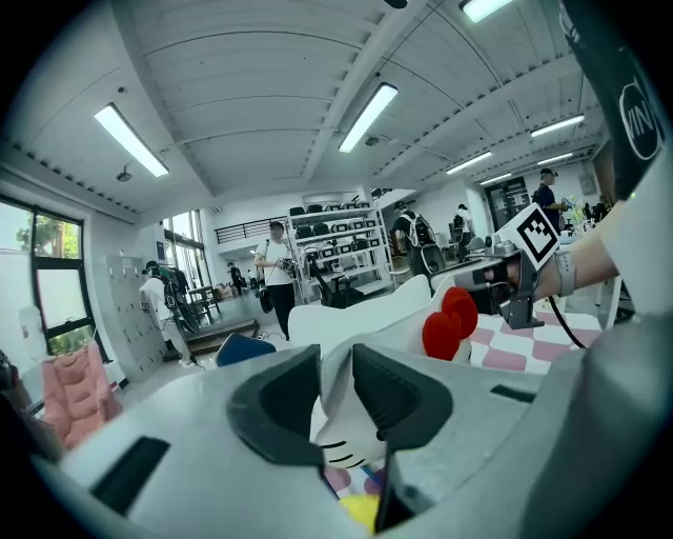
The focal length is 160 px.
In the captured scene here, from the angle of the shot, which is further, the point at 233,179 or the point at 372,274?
the point at 372,274

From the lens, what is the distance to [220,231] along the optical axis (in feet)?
17.843

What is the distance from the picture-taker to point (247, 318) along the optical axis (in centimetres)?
304.4

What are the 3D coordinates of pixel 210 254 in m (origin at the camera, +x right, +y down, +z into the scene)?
(-5.063, -0.581, 5.344)

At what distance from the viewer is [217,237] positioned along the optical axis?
541.9cm

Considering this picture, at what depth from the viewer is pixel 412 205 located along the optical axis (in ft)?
18.682

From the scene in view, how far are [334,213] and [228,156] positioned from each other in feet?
6.985

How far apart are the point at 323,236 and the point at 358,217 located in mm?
1295

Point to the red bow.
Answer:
(449,322)

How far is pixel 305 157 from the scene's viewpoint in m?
2.558

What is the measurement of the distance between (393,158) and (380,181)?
0.917 meters

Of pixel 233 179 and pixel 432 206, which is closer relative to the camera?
pixel 233 179

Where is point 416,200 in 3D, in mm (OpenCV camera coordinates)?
(3072, -2660, 5544)

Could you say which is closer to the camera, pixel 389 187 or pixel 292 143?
pixel 292 143

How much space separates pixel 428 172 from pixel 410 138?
7.091 feet

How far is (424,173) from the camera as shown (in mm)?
4088

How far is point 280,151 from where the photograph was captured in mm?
2196

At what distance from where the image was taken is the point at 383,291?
3.634 metres
